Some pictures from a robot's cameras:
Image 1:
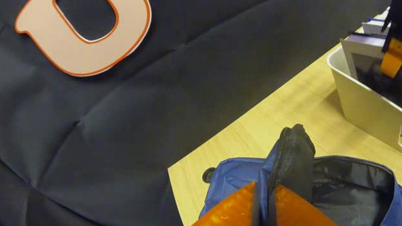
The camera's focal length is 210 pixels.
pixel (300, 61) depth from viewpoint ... 58.8 cm
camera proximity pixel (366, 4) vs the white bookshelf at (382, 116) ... the white bookshelf at (382, 116)
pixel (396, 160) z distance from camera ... 26.6 cm
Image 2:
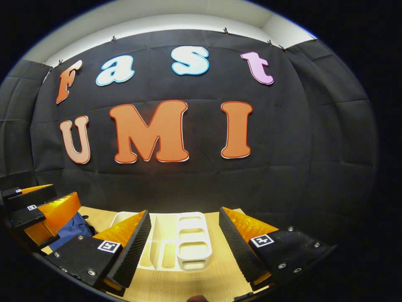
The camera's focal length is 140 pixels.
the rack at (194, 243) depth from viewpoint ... 34.4 cm
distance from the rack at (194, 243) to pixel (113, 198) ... 54.7 cm
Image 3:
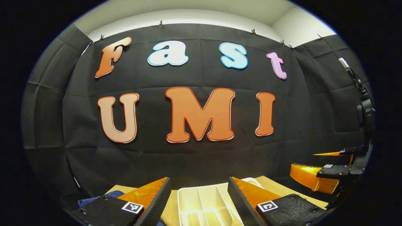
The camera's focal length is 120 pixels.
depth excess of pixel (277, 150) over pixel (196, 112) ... 11.2 cm
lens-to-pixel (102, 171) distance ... 50.6 cm
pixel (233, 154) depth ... 65.8 cm
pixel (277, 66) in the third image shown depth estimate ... 74.7 cm
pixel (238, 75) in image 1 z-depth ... 55.4 cm
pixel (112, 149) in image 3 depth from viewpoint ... 55.2 cm
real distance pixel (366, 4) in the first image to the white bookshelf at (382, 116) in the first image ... 62.2 cm
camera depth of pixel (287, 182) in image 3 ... 74.1 cm
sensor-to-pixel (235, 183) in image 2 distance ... 67.1 cm
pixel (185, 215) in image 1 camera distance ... 52.3 cm
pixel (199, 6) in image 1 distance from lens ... 40.1 cm
